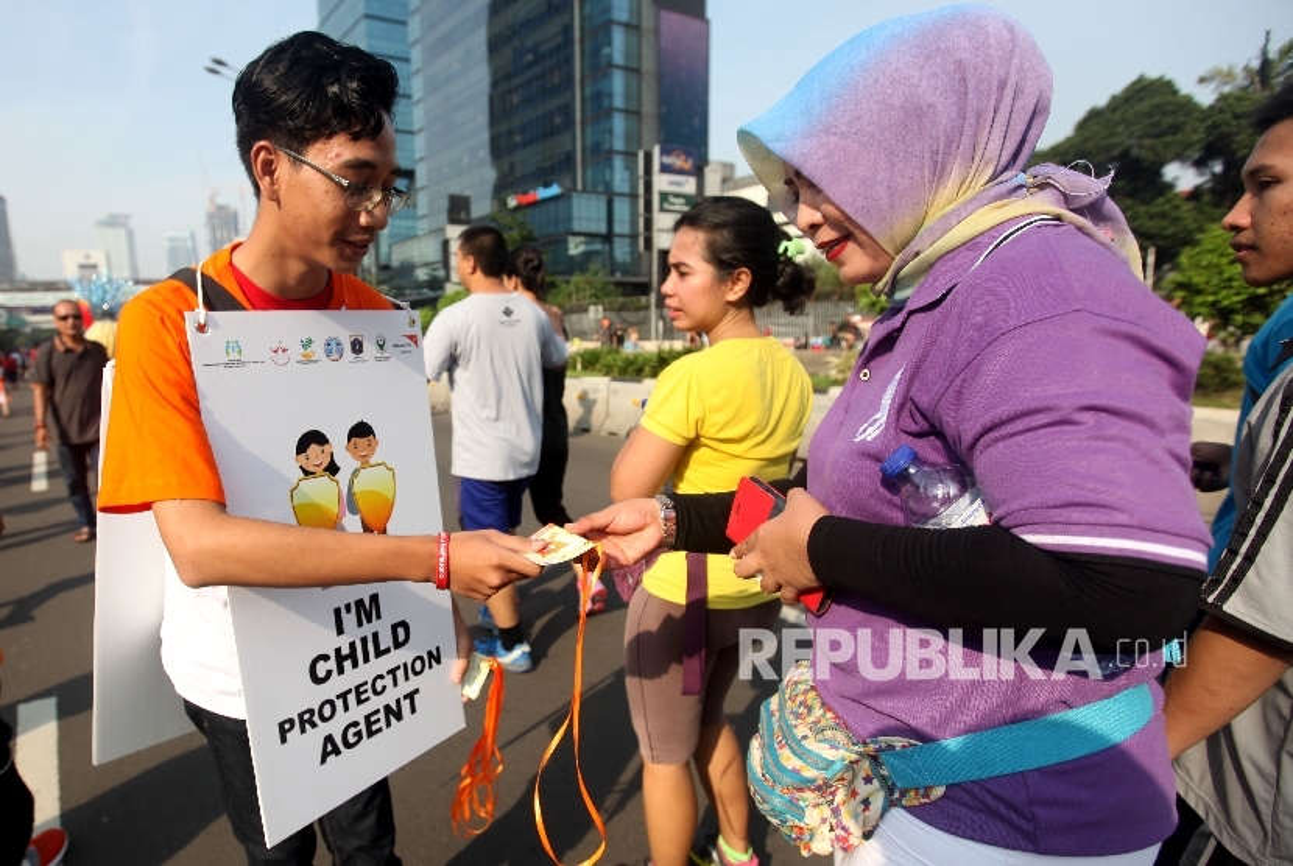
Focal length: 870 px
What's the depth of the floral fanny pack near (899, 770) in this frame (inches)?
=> About 29.1 in.
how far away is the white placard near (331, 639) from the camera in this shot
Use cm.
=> About 99.6 cm.
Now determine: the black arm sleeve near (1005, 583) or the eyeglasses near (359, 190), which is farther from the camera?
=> The eyeglasses.
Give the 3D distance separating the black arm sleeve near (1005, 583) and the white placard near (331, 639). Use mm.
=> About 735 mm.
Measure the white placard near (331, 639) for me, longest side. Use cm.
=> About 54.6 cm.
